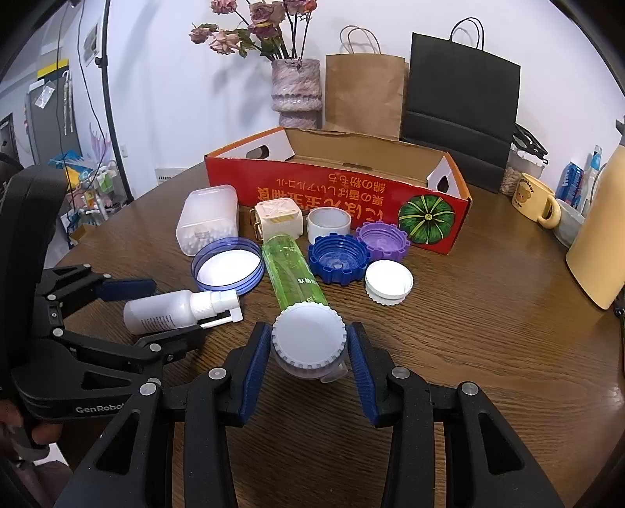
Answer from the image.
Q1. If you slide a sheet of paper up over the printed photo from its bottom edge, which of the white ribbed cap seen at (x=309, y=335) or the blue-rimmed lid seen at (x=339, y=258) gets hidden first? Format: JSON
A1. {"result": "the white ribbed cap"}

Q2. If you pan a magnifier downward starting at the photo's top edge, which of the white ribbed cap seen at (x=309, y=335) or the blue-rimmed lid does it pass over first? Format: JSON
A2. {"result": "the blue-rimmed lid"}

